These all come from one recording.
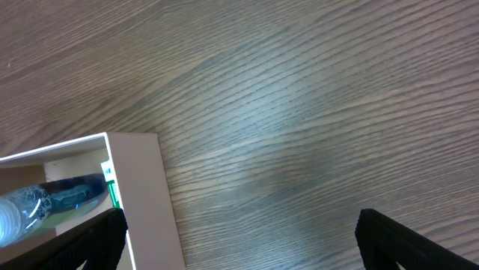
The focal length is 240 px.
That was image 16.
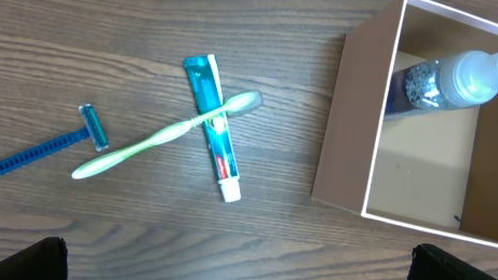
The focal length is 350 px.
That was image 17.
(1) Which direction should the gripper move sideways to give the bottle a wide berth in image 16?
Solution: right
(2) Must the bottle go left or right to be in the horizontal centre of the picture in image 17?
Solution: left
